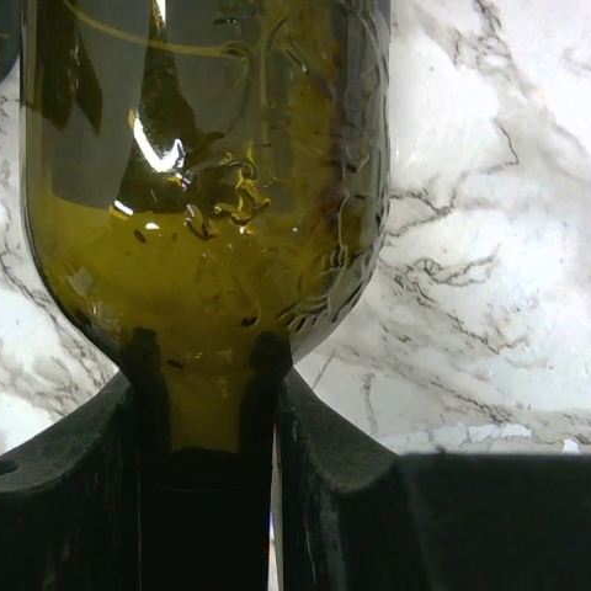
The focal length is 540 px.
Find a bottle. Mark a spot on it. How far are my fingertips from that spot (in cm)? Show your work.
Where the fingertips would meet: at (215, 366), depth ≈ 14.9 cm
Bottle: at (203, 104), depth ≈ 9.2 cm
Forward = object depth − fingertip depth = 9.2 − 14.9 = -5.7 cm
Right of the fingertips ≈ 0.0 cm
Down from the fingertips ≈ -5.2 cm
Distance = √(forward² + right² + down²) = √((-5.7)² + 0.0² + (-5.2)²) = 7.7 cm
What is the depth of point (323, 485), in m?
0.063
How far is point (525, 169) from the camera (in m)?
0.189
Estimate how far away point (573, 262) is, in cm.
18.9
